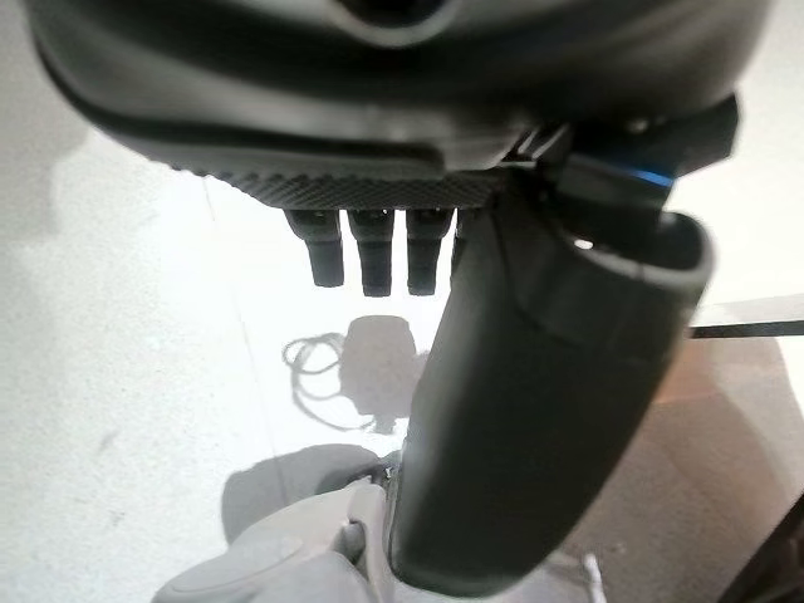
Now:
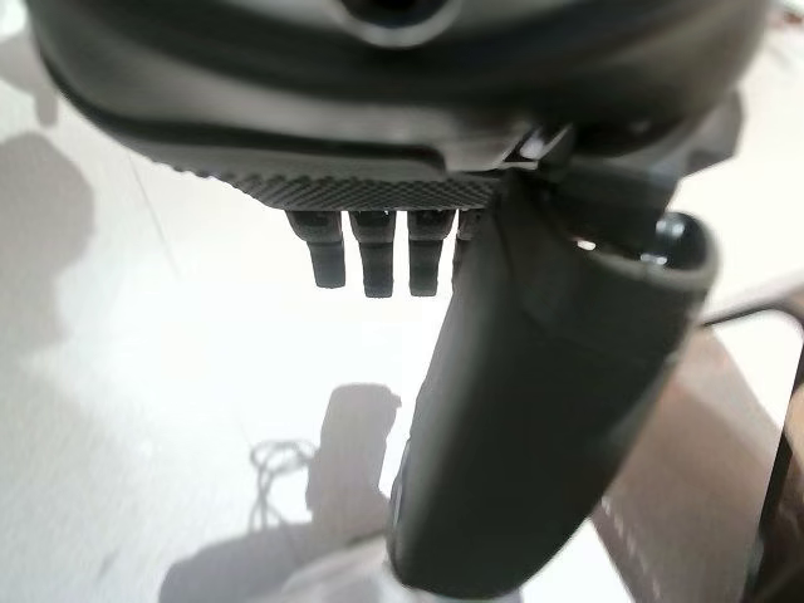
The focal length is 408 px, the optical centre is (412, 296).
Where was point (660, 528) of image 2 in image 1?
[648, 521]
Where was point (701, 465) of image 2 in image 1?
[711, 470]
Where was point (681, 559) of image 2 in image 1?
[662, 555]
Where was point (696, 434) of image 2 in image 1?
[715, 437]
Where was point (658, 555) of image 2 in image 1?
[639, 546]
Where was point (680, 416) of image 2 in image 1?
[703, 416]
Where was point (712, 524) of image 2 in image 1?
[705, 529]
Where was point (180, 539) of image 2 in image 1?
[176, 431]
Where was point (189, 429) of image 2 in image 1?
[196, 330]
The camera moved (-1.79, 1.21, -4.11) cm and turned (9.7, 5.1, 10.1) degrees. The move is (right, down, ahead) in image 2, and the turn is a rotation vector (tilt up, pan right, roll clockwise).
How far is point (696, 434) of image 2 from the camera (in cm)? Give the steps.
Same point in image 1: (715, 437)
Lens distortion: small
With the camera's turn undone = (715, 437) rotated by (-9.7, -5.1, -10.1) degrees = (704, 453)
Parallax in y = 453 − 434 = 19 px
Pixels from centre = 453 − 296 = 157 px
Depth = (focal length × move down − pixels from centre × move ahead) / parallax = (408 × 1.21 − 157 × (-4.11)) / 19 = (493.68 − (-645.27)) / 19 = 1138.95 / 19 = 59.9 cm
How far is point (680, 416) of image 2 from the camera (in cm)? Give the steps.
Same point in image 1: (703, 416)
Lens distortion: small
With the camera's turn undone = (703, 416) rotated by (-9.7, -5.1, -10.1) degrees = (687, 434)
Parallax in y = 434 − 416 = 18 px
Pixels from centre = 434 − 296 = 138 px
Depth = (focal length × move down − pixels from centre × move ahead) / parallax = (408 × 1.21 − 138 × (-4.11)) / 18 = (493.68 − (-567.18)) / 18 = 1060.86 / 18 = 58.9 cm
